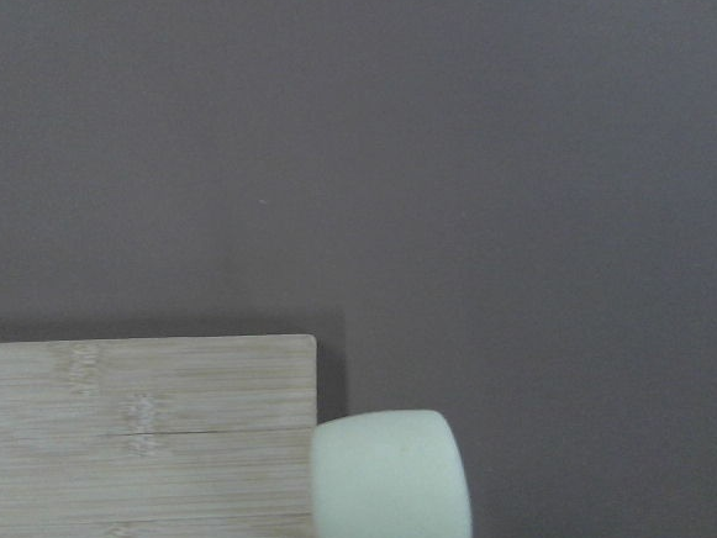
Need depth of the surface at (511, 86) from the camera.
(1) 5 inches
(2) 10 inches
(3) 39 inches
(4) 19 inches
2
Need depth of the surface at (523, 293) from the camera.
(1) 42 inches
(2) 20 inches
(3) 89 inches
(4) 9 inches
4
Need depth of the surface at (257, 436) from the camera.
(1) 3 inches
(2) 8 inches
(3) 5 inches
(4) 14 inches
2
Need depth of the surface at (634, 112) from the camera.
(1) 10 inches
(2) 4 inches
1
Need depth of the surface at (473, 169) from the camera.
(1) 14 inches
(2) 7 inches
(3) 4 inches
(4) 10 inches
4
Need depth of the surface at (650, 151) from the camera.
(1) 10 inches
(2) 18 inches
1
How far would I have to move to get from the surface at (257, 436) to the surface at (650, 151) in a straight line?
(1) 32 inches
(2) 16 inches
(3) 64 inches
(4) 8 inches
4
